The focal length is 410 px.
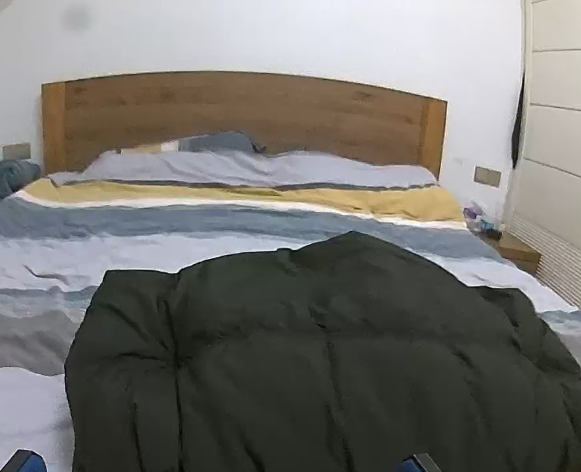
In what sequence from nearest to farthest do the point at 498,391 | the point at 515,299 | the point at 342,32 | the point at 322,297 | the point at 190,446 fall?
the point at 190,446 → the point at 498,391 → the point at 322,297 → the point at 515,299 → the point at 342,32

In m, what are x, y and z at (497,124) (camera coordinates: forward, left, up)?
(1.828, -1.037, 0.604)

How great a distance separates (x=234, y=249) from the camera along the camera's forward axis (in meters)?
0.885

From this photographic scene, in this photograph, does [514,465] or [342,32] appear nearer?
[514,465]

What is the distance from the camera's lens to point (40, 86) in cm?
158.1

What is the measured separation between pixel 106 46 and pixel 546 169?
203.1 centimetres

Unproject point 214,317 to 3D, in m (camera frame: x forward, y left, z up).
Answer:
(0.331, 0.063, -0.067)

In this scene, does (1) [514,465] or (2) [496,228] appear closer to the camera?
(1) [514,465]

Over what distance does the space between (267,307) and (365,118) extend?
5.137 feet

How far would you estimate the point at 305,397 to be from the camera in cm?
25.3

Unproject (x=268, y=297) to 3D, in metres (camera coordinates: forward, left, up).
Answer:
(0.357, 0.019, -0.054)

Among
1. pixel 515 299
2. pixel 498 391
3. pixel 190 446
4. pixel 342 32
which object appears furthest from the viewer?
pixel 342 32

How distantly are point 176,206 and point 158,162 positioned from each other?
1.315ft

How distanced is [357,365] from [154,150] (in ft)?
5.004

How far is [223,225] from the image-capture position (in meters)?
1.056

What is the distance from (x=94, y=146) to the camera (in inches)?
65.52

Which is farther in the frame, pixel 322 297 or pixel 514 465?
pixel 322 297

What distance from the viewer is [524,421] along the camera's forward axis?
10.39 inches

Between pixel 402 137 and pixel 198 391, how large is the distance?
67.50 inches

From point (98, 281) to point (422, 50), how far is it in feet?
5.598

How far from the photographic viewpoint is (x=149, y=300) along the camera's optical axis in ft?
1.244

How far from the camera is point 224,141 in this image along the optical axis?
5.453ft

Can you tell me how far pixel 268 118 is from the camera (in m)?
1.717
